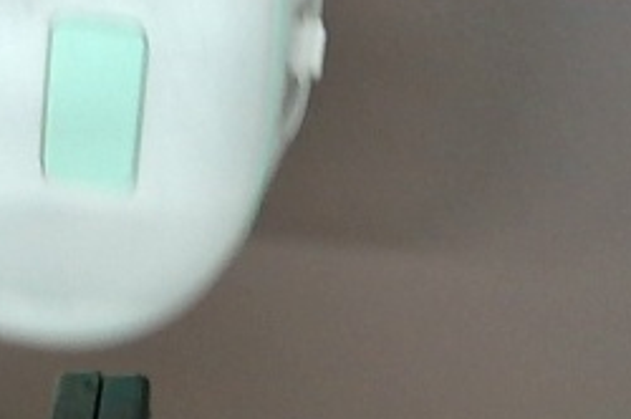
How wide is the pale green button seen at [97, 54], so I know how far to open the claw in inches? Around 1.0 in, I'd say.
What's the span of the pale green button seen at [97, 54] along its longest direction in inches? It's 1.8 in long.
